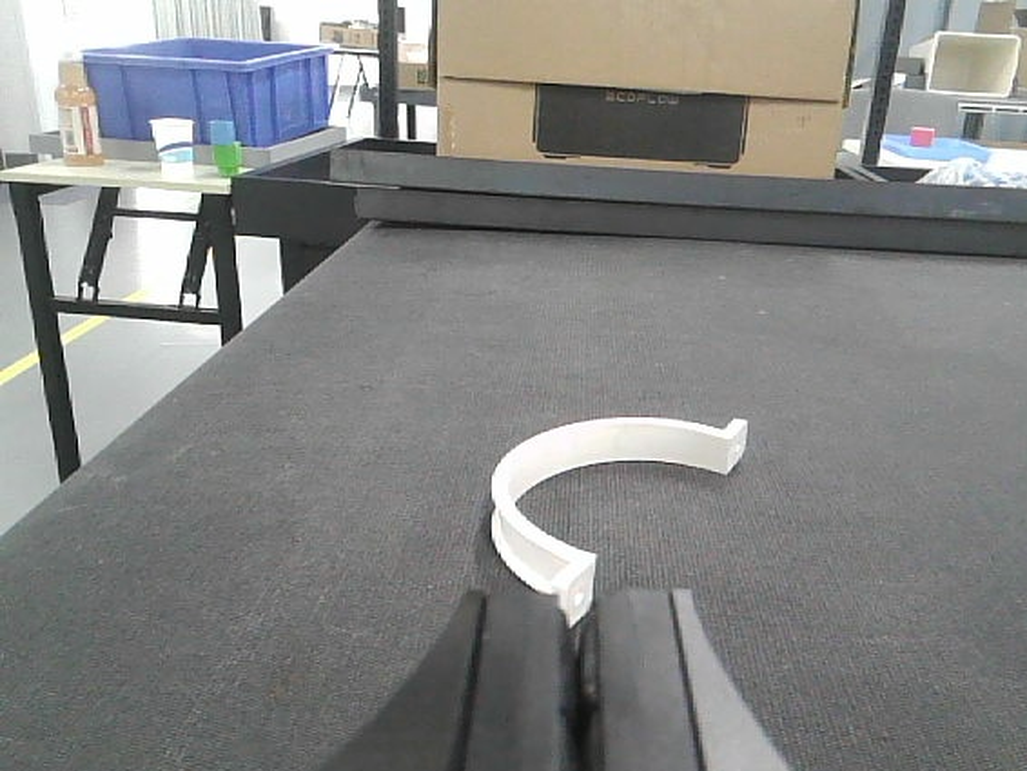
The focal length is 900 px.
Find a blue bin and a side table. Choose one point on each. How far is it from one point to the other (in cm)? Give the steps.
Blue bin: pixel (200, 91), depth: about 160.4 cm
Side table: pixel (109, 176), depth: about 151.1 cm
Offset in the image plane: about 20.7 cm
Depth offset = 160.4 - 151.1 = 9.3 cm
Total distance = sqrt(offset in the image plane^2 + depth offset^2) = sqrt(20.7^2 + 9.3^2) = 22.7 cm
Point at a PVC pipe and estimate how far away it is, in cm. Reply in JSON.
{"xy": [608, 434], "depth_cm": 50.1}
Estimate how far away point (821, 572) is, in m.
0.406
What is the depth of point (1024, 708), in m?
0.326
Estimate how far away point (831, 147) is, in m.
1.048
